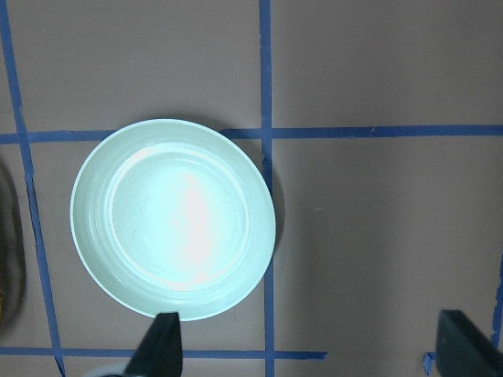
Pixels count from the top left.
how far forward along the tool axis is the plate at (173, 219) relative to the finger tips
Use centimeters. 26.3 cm or so.
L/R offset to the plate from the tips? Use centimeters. For the plate: 12.0 cm to the left.
